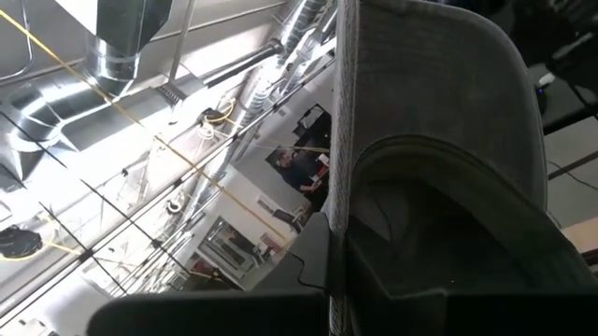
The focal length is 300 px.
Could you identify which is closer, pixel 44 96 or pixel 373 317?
pixel 373 317

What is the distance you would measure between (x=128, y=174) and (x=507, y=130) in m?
4.127

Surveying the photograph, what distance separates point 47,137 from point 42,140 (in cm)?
4.3

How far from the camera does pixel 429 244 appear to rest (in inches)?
5.63

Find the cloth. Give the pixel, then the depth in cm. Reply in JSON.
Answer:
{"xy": [341, 215], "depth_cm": 9.1}

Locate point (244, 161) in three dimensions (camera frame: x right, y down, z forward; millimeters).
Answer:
(-1017, -164, 5414)

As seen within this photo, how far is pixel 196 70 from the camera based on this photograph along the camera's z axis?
143.14 inches

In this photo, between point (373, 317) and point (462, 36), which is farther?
point (462, 36)

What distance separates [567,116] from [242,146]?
4986 mm

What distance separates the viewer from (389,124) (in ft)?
0.508

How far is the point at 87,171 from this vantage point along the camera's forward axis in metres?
2.775

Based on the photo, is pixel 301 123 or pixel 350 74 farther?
pixel 301 123

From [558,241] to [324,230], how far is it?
122 millimetres

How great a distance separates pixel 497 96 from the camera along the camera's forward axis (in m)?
0.162

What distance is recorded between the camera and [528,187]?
0.153 m

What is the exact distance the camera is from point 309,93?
18.574 feet

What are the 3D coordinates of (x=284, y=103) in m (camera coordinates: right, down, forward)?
(-0.306, -1.242, 5.530)

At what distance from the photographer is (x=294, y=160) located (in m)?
4.932
